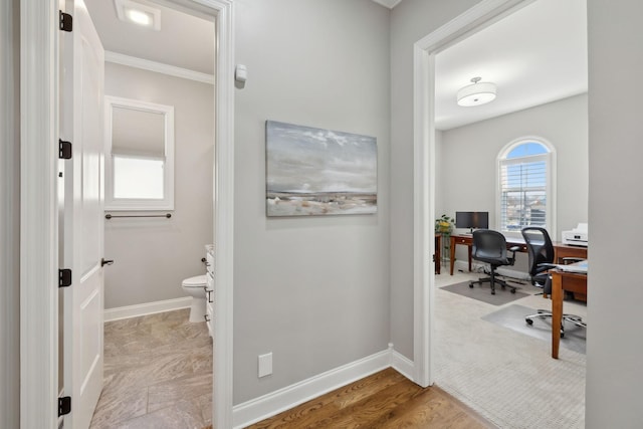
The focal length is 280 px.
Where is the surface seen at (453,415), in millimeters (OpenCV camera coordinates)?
(798, 1213, 1662)

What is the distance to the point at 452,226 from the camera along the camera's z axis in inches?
236

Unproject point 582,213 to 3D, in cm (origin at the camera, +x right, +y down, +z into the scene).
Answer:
(395, -2, 418)

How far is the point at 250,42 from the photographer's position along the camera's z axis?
1606mm

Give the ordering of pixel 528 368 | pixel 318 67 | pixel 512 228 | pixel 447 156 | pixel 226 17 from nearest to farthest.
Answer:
pixel 226 17 < pixel 318 67 < pixel 528 368 < pixel 512 228 < pixel 447 156

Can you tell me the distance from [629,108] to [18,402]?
8.94 feet

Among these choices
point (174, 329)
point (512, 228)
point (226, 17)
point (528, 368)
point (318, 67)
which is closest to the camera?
point (226, 17)

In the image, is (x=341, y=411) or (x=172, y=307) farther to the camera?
(x=172, y=307)

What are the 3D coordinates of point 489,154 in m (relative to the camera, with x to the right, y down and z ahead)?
(3.26, -1.17, 5.34)

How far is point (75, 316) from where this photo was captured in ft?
4.30

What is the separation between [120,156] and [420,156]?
3.17m

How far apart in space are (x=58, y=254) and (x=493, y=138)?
624cm

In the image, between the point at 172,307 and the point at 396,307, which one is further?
the point at 172,307

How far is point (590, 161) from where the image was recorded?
113 cm

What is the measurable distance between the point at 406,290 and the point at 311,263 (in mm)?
771

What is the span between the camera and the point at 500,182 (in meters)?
5.22

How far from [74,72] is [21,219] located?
2.33 feet

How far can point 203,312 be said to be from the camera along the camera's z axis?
3062 mm

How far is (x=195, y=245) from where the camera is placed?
3.48m

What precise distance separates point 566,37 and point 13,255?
4451mm

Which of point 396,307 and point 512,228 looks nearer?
point 396,307

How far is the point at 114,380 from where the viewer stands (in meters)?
2.00

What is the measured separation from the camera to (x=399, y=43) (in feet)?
6.89
